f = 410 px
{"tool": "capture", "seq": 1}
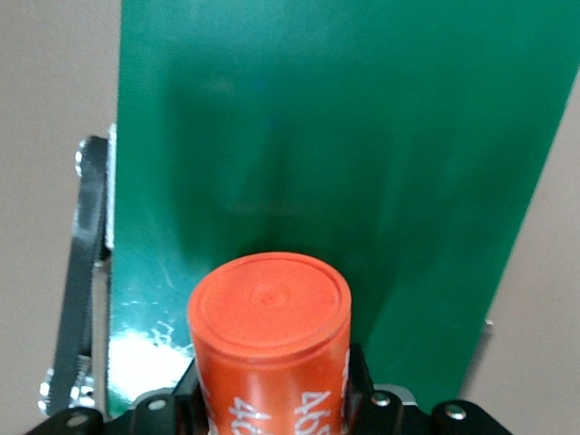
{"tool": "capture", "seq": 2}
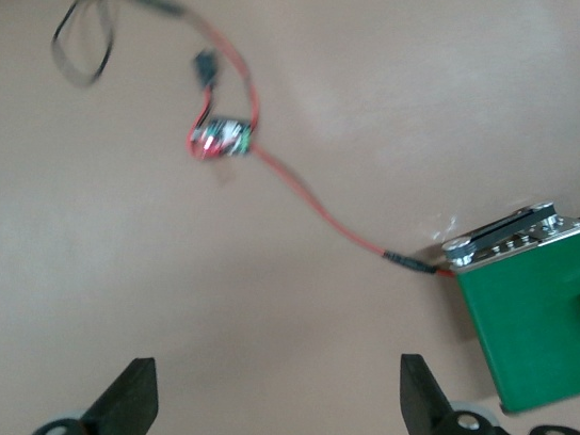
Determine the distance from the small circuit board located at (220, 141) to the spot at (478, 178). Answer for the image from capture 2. The small circuit board located at (220, 141) and the spot at (478, 178) sit about 11.2 inches from each other.
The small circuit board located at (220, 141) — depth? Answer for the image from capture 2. The depth at the small circuit board located at (220, 141) is 17.9 inches.
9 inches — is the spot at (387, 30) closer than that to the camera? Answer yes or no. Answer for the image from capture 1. Yes
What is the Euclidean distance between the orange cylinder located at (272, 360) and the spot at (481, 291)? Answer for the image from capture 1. Going straight from the orange cylinder located at (272, 360) to the spot at (481, 291) covers 3.7 inches.
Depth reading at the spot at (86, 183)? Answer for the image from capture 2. Looking through the camera, the spot at (86, 183) is about 19.0 inches away.
